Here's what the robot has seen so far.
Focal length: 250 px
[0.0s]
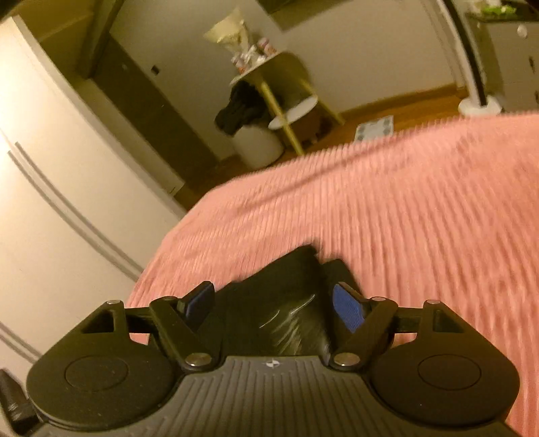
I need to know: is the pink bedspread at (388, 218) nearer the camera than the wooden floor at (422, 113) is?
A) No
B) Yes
B) Yes
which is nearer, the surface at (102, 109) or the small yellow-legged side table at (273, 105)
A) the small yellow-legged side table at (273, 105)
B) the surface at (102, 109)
A) the small yellow-legged side table at (273, 105)
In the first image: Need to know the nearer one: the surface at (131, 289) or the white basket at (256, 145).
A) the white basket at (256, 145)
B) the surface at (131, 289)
B) the surface at (131, 289)
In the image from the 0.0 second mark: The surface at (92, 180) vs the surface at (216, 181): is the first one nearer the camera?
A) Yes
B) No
A) Yes
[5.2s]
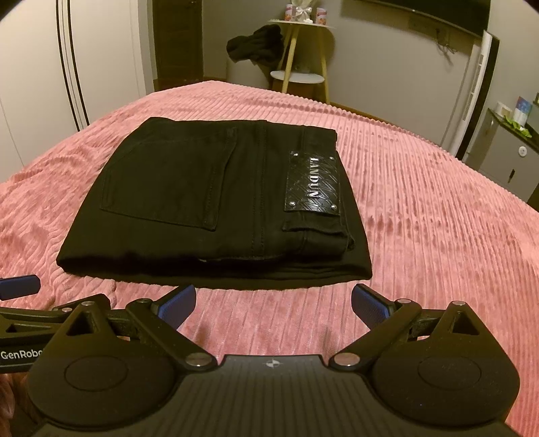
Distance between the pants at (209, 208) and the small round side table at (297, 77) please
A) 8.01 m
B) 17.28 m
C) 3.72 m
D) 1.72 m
D) 1.72 m
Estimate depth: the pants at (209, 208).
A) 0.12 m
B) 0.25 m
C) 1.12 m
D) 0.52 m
B) 0.25 m
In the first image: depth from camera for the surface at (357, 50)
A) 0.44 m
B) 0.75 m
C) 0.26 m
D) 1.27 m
D) 1.27 m
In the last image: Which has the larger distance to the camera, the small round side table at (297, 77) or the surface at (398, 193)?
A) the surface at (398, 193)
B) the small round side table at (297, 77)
B) the small round side table at (297, 77)
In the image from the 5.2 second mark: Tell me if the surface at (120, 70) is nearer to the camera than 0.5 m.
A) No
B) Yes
A) No
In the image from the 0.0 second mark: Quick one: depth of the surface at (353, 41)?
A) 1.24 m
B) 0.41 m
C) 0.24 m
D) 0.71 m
A) 1.24 m
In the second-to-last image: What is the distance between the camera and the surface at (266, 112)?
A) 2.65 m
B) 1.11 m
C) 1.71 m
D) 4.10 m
C) 1.71 m
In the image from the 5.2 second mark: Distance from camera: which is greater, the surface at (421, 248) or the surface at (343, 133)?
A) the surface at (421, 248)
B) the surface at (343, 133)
B) the surface at (343, 133)
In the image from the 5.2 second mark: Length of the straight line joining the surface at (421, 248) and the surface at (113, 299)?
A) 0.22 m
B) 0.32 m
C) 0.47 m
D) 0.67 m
B) 0.32 m
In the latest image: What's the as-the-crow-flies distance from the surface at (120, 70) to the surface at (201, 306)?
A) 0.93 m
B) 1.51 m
B) 1.51 m
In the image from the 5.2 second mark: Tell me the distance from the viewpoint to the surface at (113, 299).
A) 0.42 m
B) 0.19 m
B) 0.19 m
